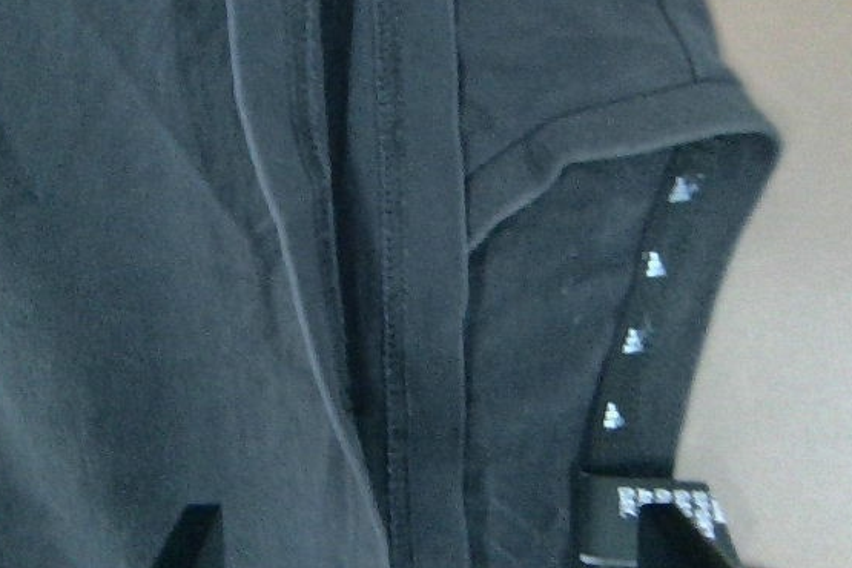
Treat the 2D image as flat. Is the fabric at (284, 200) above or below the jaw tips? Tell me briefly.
In the 2D image, the fabric at (284, 200) is above the jaw tips.
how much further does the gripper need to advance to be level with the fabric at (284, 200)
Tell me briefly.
54 mm or so.
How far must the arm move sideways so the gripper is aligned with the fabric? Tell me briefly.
For the fabric: 39 mm to the left.
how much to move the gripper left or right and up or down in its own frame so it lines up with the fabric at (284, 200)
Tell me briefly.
Shift 39 mm to the left and 72 mm up.
